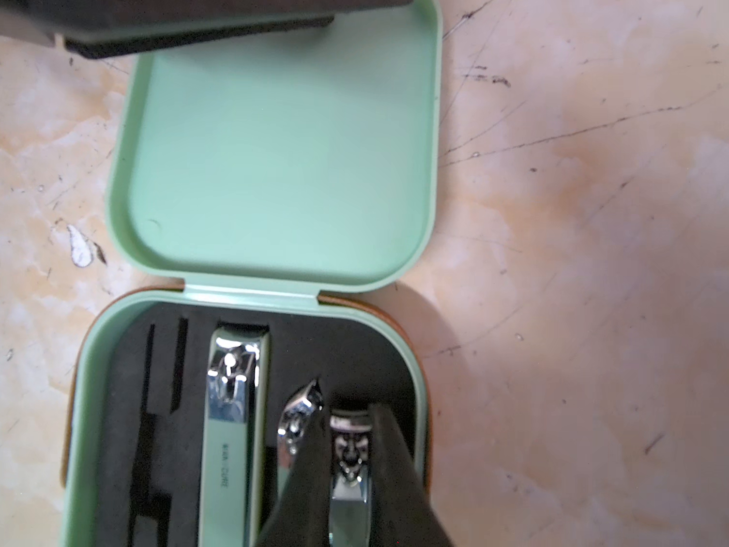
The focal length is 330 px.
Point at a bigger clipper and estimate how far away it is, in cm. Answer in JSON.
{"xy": [234, 418], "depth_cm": 10.3}
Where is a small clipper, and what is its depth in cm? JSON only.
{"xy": [350, 493], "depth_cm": 10.3}
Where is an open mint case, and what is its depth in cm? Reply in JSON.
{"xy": [82, 468], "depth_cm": 10.2}
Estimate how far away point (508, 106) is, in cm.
11.5
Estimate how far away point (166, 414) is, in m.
0.106
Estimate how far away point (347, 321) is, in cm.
10.5
